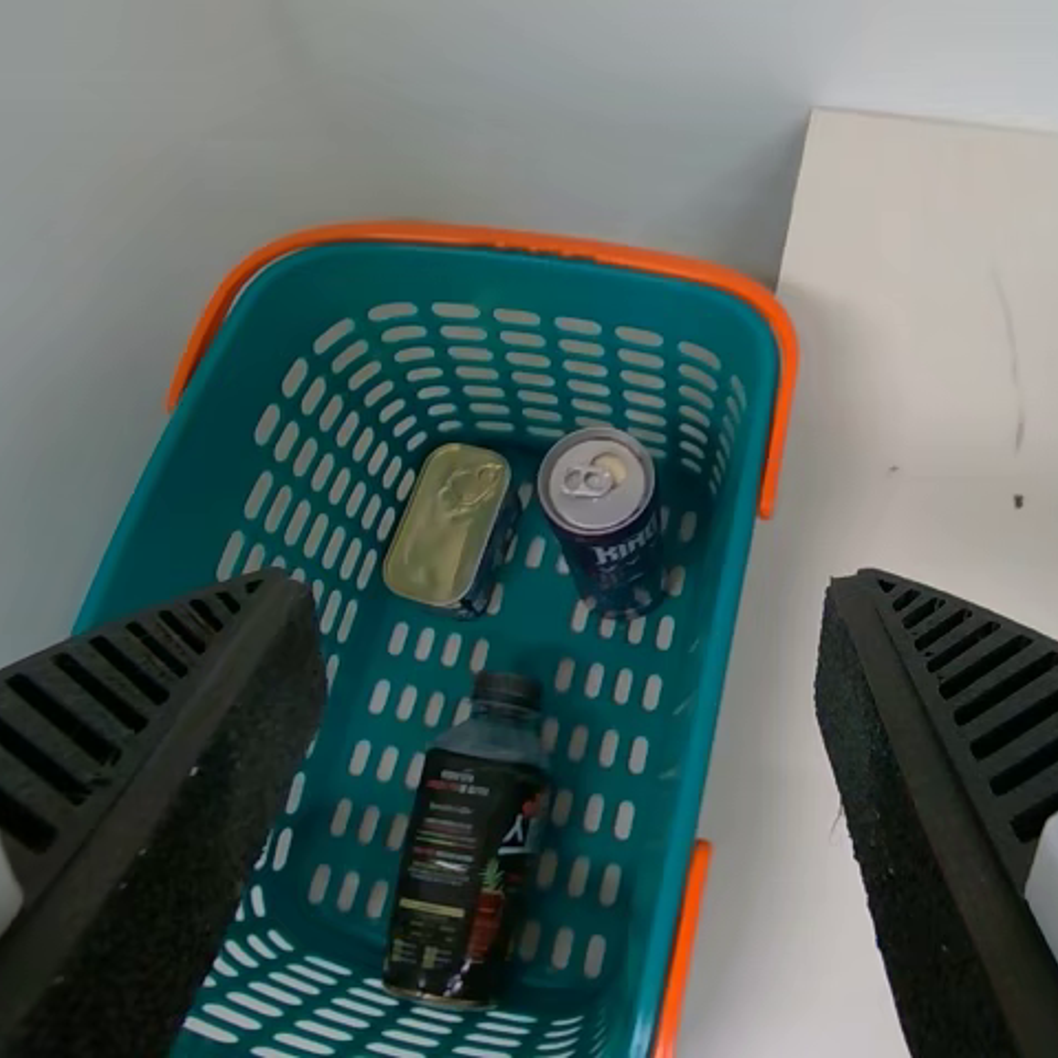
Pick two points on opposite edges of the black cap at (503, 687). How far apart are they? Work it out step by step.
Actual size ≈ 3.5 cm
Opposite edges: (475, 683), (538, 694)
Size in the image = sqrt((538 - 475)^2 + (694 - 683)^2) = 64 px
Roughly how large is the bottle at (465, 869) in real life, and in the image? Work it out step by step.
Actual size ≈ 16.0 cm
Opposite edges: (437, 1001), (509, 674)
Size in the image = sqrt((509 - 437)^2 + (1001 - 674)^2) = 335 px
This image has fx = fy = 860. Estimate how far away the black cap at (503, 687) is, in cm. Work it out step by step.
Distance = focal length * actual size / size in the image = 860 * 3.5 / 64 = 47.0 cm
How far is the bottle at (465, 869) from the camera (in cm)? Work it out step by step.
Distance = focal length * actual size / size in the image = 860 * 16.0 / 335 = 41.1 cm
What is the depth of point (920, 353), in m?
0.43
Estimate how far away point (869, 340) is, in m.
0.43
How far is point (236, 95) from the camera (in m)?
0.50
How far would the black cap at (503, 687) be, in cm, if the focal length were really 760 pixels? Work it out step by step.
Distance = focal length * actual size / size in the image = 760 * 3.5 / 64 = 41.6 cm
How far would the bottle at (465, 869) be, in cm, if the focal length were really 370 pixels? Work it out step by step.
Distance = focal length * actual size / size in the image = 370 * 16.0 / 335 = 17.7 cm
